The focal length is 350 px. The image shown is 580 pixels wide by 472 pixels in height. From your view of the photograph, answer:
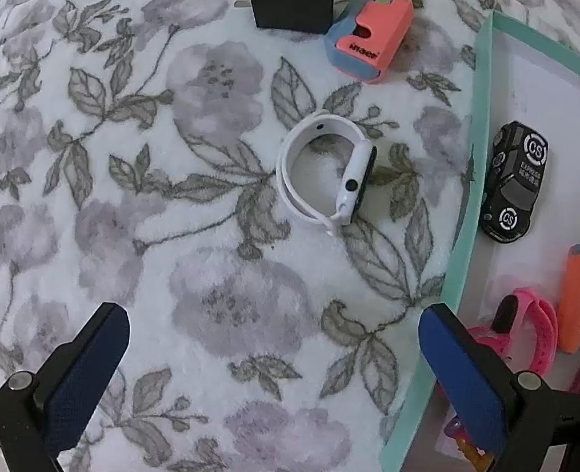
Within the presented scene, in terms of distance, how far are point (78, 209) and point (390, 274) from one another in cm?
18.6

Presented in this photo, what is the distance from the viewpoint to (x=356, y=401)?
0.566 feet

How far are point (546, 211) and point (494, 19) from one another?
0.135 m

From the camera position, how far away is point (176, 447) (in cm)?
16.7

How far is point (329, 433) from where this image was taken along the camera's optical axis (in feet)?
0.557

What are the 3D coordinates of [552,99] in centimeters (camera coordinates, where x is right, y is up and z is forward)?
(19.9, 9.5, 19.3)

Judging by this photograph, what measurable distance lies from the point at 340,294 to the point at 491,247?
0.094m

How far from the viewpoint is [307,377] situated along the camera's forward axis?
175 millimetres

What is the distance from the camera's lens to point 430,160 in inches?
7.50

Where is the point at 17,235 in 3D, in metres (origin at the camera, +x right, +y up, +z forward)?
(-0.181, -0.004, 0.183)

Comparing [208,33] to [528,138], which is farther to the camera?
[208,33]

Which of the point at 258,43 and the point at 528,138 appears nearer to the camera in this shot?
the point at 528,138

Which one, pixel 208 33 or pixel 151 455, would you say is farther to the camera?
pixel 208 33

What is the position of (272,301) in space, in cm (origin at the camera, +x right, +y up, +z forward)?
(-0.9, -3.4, 18.0)

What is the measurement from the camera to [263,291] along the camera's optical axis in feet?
0.594

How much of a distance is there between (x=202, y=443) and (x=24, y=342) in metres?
0.130

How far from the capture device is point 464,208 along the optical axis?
18.6 centimetres

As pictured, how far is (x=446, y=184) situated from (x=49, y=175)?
249mm

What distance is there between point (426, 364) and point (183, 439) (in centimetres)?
13.7

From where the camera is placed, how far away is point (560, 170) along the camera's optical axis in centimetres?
18.6

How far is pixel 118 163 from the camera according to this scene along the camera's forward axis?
0.191 metres
